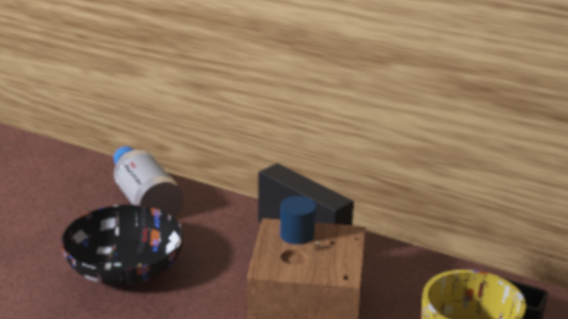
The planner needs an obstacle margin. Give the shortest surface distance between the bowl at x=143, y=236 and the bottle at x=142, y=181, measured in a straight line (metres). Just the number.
0.012
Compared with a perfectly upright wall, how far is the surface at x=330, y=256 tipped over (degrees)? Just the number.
90
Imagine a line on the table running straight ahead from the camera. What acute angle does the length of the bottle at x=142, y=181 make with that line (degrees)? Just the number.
28
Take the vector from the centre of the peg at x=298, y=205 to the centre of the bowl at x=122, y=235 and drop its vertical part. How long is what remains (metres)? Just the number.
0.193
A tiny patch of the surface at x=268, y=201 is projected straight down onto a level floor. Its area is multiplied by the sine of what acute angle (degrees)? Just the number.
0
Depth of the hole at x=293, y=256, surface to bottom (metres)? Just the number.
0.006
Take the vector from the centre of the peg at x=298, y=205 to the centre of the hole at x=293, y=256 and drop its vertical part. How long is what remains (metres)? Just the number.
0.040
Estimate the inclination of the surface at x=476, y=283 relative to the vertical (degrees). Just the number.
2
